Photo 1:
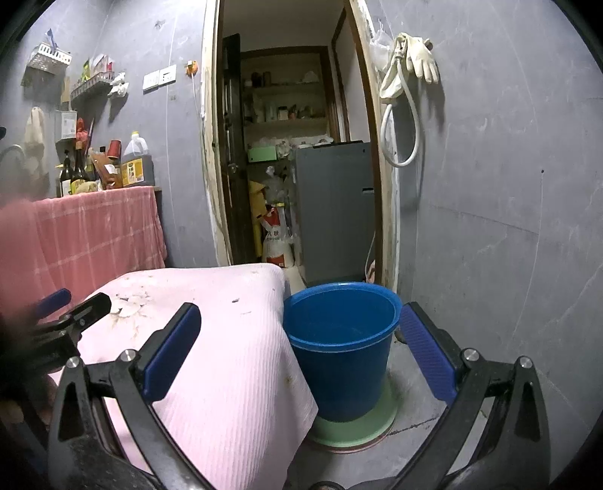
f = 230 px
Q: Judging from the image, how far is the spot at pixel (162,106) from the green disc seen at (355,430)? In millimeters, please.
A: 1306 mm
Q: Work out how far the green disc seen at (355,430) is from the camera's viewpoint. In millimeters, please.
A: 417 mm
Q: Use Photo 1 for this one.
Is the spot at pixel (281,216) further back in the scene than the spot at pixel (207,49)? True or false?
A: True
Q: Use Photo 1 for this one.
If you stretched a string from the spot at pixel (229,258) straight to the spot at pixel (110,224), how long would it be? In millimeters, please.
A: 520 mm
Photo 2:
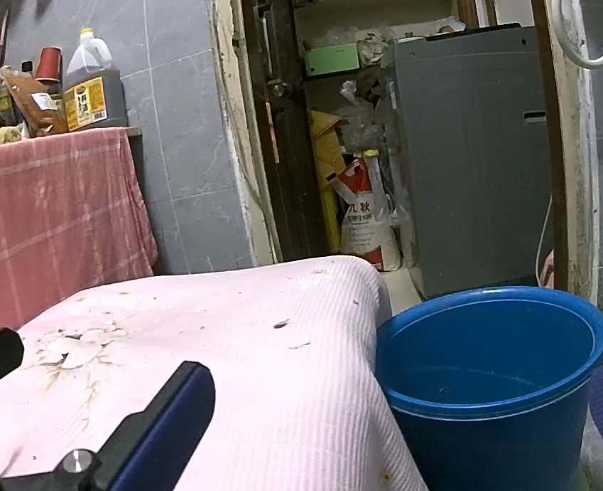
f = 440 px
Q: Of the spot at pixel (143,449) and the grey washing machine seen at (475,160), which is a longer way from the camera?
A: The grey washing machine seen at (475,160)
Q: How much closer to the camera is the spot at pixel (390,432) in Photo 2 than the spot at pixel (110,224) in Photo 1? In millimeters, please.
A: 220 mm
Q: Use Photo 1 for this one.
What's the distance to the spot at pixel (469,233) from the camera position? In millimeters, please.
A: 574 mm
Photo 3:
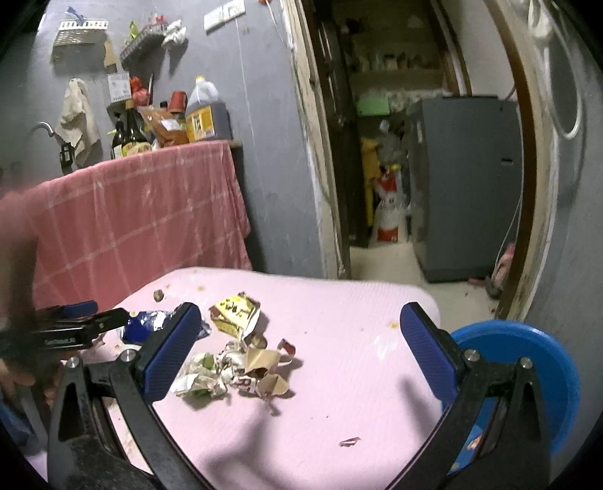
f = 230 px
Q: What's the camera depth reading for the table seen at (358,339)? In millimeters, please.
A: 196 mm
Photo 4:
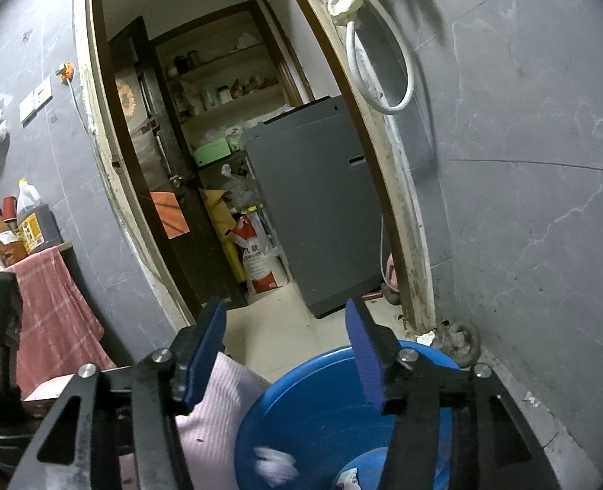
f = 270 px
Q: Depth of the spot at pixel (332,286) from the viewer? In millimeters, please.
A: 1135 mm
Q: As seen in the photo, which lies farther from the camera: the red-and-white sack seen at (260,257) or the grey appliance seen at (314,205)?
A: The red-and-white sack
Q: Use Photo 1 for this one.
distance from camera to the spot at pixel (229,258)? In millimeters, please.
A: 942 mm
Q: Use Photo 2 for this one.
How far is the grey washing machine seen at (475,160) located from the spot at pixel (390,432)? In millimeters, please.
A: 1057 mm
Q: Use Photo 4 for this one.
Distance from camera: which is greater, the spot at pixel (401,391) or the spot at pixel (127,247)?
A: The spot at pixel (127,247)
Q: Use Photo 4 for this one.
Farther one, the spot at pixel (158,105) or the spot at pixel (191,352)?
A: The spot at pixel (158,105)
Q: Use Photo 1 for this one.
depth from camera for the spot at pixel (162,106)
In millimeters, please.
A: 741 mm
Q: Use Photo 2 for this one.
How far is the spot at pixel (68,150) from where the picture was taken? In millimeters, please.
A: 663 mm
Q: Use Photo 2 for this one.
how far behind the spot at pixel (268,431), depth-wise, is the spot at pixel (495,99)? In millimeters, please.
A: 872 mm
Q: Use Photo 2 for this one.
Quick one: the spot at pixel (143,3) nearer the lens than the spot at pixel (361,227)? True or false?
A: True
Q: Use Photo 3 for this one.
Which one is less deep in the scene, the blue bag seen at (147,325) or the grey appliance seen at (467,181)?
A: The blue bag
